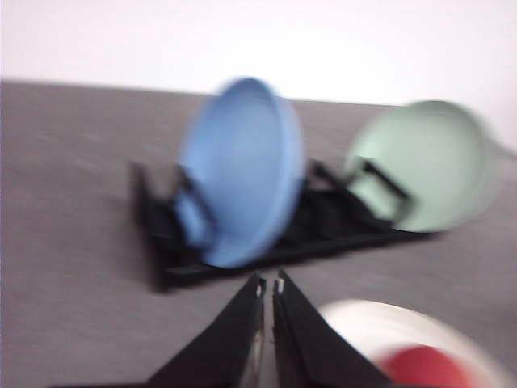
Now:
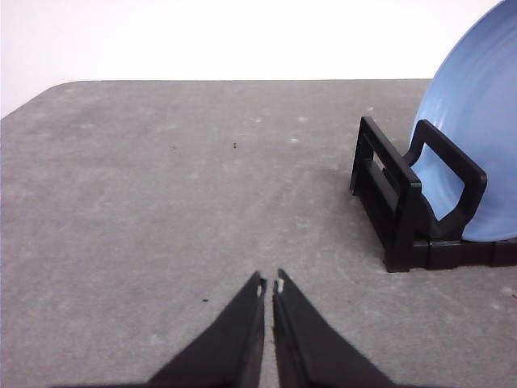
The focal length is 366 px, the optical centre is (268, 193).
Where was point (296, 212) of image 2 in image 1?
[79, 248]
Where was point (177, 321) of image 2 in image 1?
out of view
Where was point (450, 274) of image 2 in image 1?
[203, 289]
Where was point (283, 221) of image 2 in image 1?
[64, 259]
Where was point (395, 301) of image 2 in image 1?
[157, 321]
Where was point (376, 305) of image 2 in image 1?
[141, 328]
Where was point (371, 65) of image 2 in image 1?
[168, 76]
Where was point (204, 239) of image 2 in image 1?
out of view
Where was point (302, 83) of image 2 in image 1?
[98, 89]
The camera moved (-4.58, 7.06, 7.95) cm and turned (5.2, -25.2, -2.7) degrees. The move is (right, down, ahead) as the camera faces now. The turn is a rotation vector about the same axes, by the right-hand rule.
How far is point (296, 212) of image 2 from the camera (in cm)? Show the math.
Match in image 1: (79, 248)
Lens distortion: small
Without the rotation = (79, 248) rotated by (-5.2, 25.2, 2.7) degrees = (250, 270)
Shift in y = 270 - 212 = 58 px
Pixels from centre = 270 - 193 = 77 px
Depth = (focal length * move down - pixels from centre * move ahead) / shift = (366 * 7.06 - 77 * 7.95) / 58 = (2583.96 - 612.15) / 58 = 1971.81 / 58 = 34.0 cm
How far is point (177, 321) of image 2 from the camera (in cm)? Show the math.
Match in image 1: out of view, so can't triangulate
Estimated depth: about 24.3 cm
